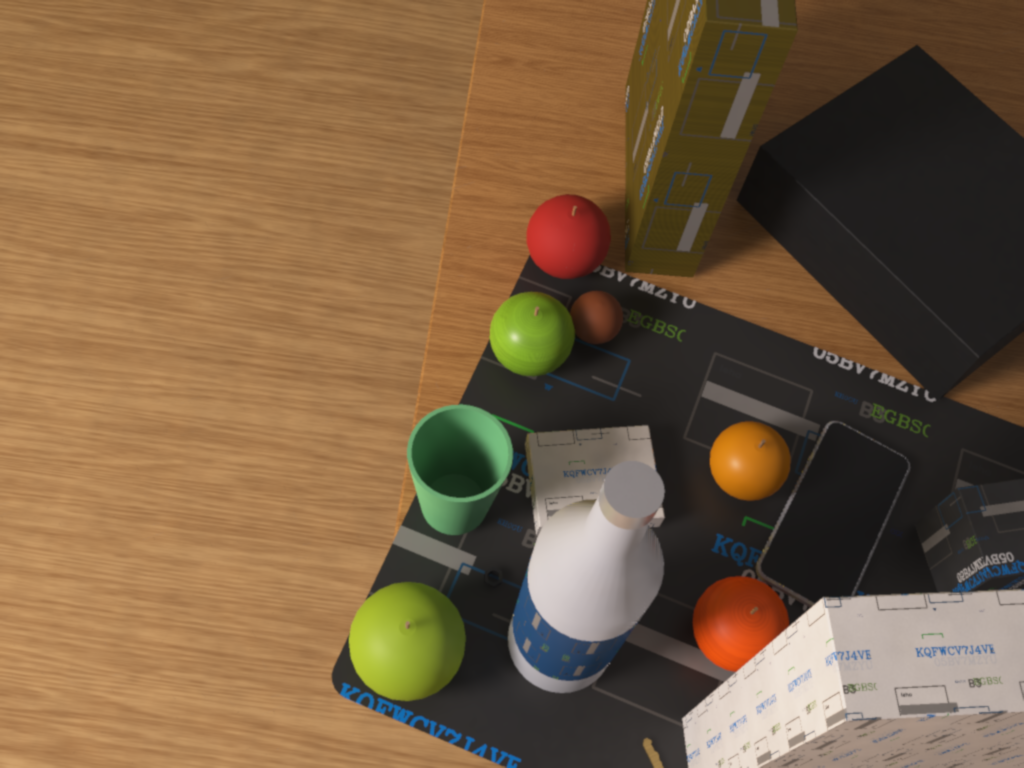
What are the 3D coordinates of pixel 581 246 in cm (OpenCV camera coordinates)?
(5.5, -11.0, 92.1)

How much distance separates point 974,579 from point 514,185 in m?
0.490

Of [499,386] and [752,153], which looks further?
[752,153]

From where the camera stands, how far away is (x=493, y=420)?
799 millimetres

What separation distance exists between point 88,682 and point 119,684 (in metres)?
0.041

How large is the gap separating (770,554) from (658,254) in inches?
10.25

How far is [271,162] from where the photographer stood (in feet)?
6.461

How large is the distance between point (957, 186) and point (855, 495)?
273 mm

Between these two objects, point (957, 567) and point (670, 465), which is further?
point (670, 465)

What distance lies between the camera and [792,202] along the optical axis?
958 mm

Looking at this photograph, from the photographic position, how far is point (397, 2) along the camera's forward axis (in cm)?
215.2

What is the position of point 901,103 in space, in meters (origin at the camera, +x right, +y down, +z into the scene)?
(0.332, -0.239, 0.984)

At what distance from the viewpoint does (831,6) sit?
1.138 m

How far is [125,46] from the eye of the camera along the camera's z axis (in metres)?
2.054

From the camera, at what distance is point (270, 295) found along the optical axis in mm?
1855

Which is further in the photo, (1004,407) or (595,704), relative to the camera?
(1004,407)

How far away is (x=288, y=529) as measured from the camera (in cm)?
168.5
